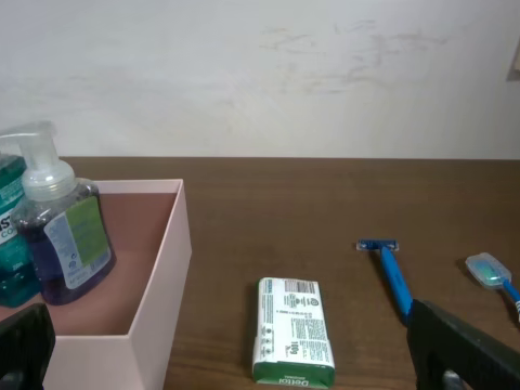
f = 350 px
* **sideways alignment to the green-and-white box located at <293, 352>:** 50 mm to the right.
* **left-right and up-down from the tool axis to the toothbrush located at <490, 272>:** 253 mm to the right, 133 mm down.
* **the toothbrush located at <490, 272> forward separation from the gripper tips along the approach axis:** 198 mm.
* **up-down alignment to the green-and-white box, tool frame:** 134 mm down.
